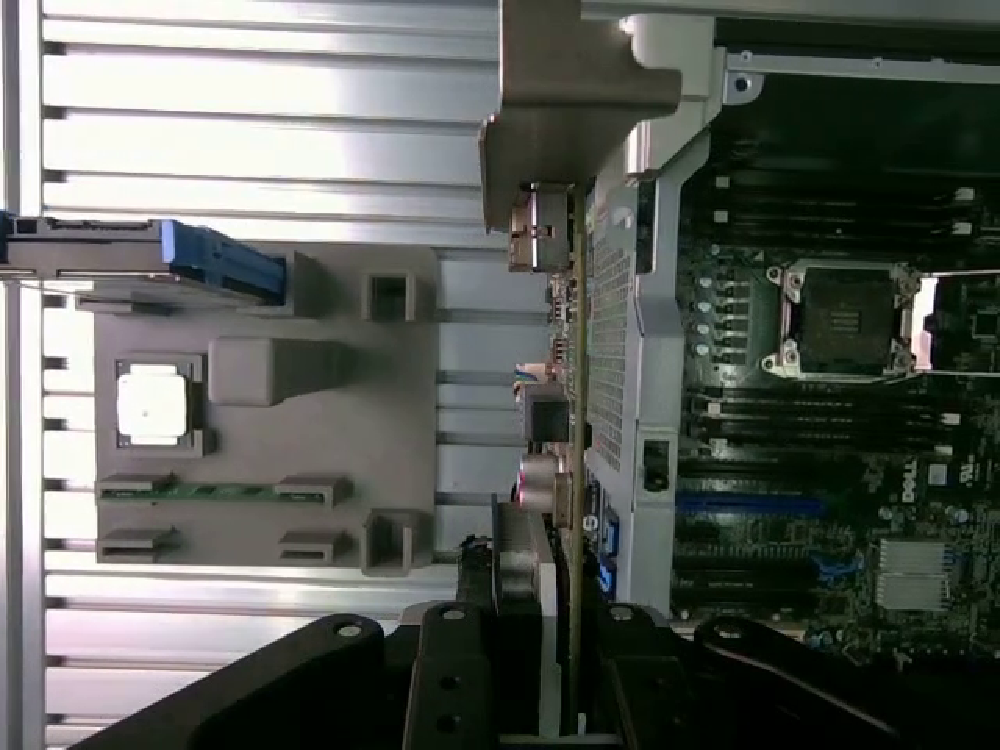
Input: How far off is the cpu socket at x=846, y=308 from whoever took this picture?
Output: 38.0 centimeters
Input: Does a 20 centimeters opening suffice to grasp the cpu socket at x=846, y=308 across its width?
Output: yes
